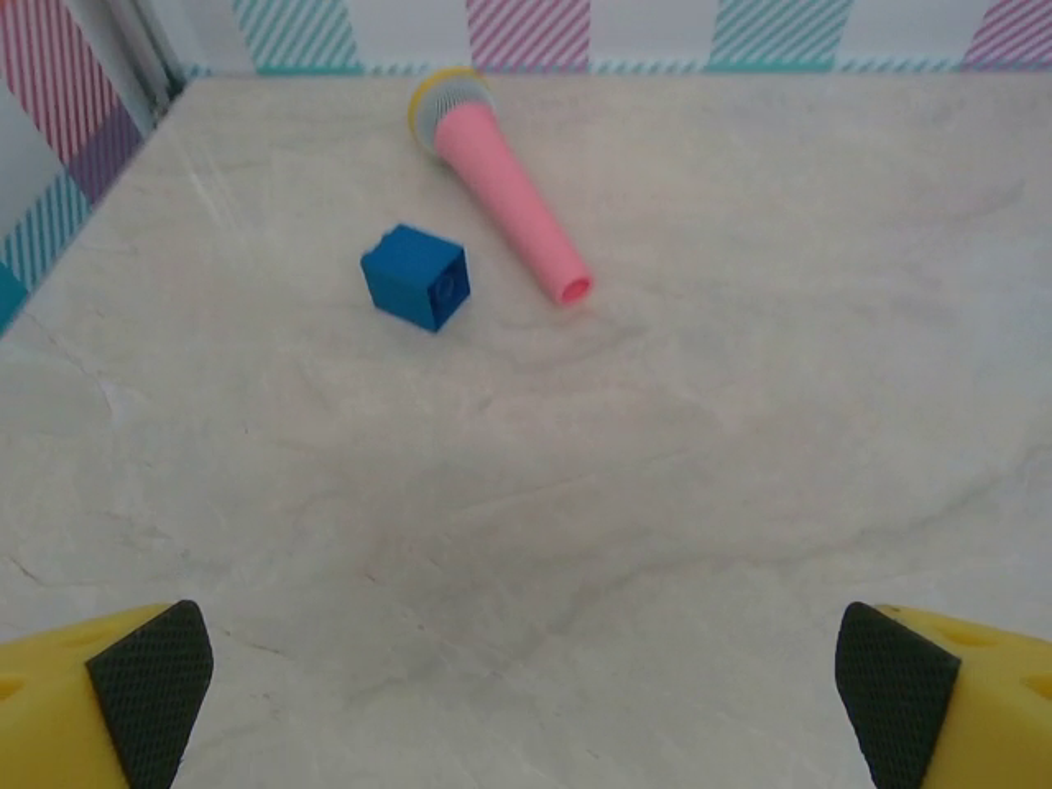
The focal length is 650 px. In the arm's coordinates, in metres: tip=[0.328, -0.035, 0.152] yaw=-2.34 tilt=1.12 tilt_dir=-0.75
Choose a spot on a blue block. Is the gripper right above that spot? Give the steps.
Blue block: pixel (415, 276)
Spot straight below the gripper: (536, 780)
Error right in the picture ≈ -0.051 m
Error up in the picture ≈ 0.195 m
Picture right, in the arm's axes = (cos(yaw), sin(yaw)) = (cos(-2.34), sin(-2.34)) = (-0.696, -0.718)
Picture up, in the arm's axes = (-sin(yaw), cos(yaw)) = (0.718, -0.696)
Move = error right × picture right + error up × picture up = -0.051 × (-0.696, -0.718) + 0.195 × (0.718, -0.696) = (0.176, -0.099) m
New position = tip + move = (0.328, -0.035) + (0.176, -0.099) = (0.504, -0.134) m
Distance to move = √(0.176² + (-0.099)²) = 0.202 m
Lined up (within 0.02 m)? 0.202 ≥ 0.02, so no
